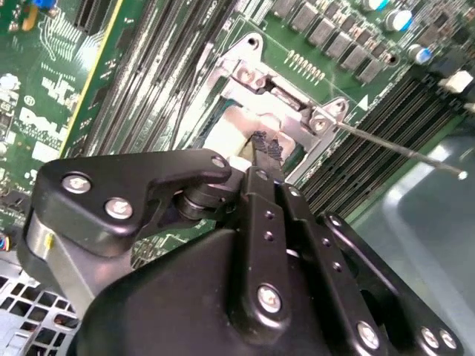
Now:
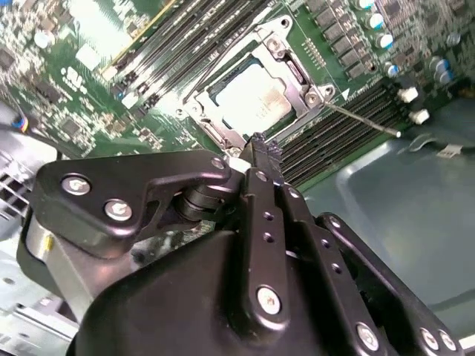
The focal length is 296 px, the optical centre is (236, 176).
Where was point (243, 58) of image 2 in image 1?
[215, 104]
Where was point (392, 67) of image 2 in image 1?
[420, 50]
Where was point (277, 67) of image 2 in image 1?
[261, 100]
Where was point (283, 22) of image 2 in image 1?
[250, 42]
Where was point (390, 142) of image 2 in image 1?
[446, 142]
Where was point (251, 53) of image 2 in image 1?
[221, 94]
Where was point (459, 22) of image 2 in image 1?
out of view
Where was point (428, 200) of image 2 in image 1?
out of view
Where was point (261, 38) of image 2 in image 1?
[229, 72]
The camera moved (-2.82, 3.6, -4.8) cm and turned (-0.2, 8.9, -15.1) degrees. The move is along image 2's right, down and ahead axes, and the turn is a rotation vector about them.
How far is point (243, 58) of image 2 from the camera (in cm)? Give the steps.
Same point in image 1: (215, 104)
Lens distortion: small
Without the rotation = (215, 104) rotated by (0.2, -8.9, 15.1) degrees = (189, 92)
Shift in x = 189 - 243 = -54 px
Pixels from centre = 189 - 236 = -47 px
Depth = (focal length * move right - pixels from centre * move ahead) / shift = (296 * (-2.82) - (-47) * (-4.8)) / (-54) = (-834.72 - 225.6) / (-54) = -1060.32 / (-54) = 19.6 cm
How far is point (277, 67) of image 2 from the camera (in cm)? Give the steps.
Same point in image 1: (261, 100)
Lens distortion: small
Without the rotation = (261, 100) rotated by (0.2, -8.9, 15.1) degrees = (234, 102)
Shift in x = 234 - 277 = -43 px
Pixels from centre = 234 - 236 = -2 px
Depth = (focal length * move right - pixels from centre * move ahead) / shift = (296 * (-2.82) - (-2) * (-4.8)) / (-43) = (-834.72 - 9.6) / (-43) = -844.32 / (-43) = 19.6 cm
